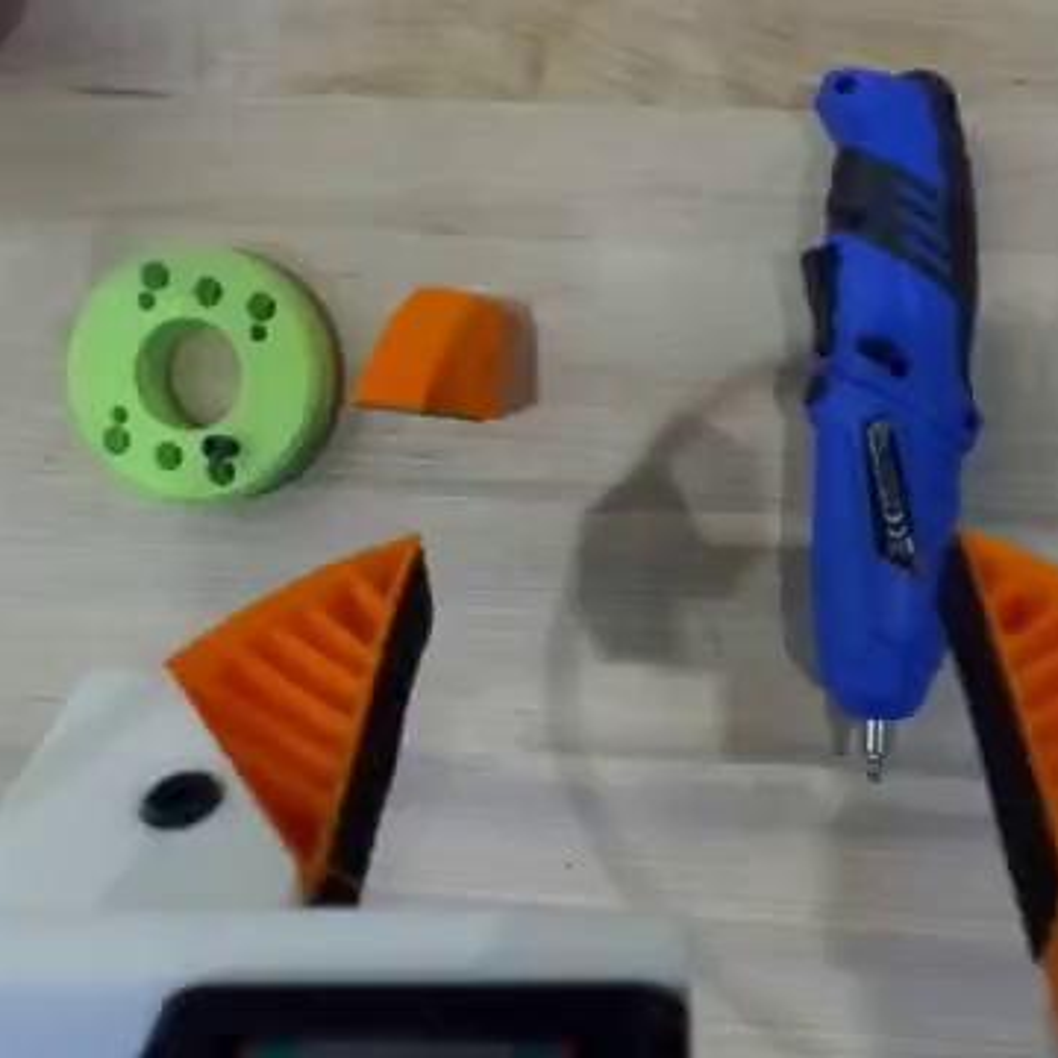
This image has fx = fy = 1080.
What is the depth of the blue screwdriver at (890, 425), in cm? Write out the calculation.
Actual span ≈ 20.1 cm
Endpoints: (890, 74), (890, 724)
Apparent span = 724 − 74 = 650 px
Depth = focal length × actual span / apparent span = 1080 × 20.1 / 650 = 33.4 cm
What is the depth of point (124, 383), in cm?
36.6
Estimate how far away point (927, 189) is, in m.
0.329
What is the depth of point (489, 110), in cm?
37.3
